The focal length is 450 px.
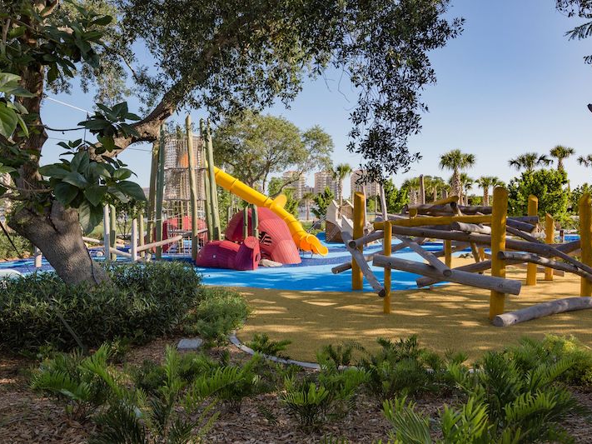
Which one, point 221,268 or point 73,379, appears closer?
point 73,379

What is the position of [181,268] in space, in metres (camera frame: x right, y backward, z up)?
(-2.09, -8.25, -0.85)

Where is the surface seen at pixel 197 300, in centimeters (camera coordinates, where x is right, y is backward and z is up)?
(-168, -769, -133)

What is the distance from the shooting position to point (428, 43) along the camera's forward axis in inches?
233

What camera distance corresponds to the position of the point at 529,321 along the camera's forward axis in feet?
23.4

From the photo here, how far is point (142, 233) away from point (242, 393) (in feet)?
47.5

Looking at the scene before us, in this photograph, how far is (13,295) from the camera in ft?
18.6

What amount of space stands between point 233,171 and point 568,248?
27.1 metres

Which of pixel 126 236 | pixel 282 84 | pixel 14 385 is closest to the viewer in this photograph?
pixel 14 385

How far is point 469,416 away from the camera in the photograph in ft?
6.81

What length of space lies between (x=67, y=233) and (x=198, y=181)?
34.2 ft

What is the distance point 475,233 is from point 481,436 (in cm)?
734

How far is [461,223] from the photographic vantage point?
27.4 ft

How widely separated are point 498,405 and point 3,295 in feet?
19.1

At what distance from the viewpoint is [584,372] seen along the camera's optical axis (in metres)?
4.21

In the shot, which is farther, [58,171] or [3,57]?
[3,57]

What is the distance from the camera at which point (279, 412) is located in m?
3.55

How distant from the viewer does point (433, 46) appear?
5.97 meters

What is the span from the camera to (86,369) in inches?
124

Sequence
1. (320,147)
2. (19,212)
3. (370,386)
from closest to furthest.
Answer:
(370,386), (19,212), (320,147)

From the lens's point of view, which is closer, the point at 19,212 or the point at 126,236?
the point at 19,212

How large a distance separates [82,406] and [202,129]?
244 inches

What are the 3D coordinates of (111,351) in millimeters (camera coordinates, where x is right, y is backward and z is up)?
(-2133, -5193, -1488)
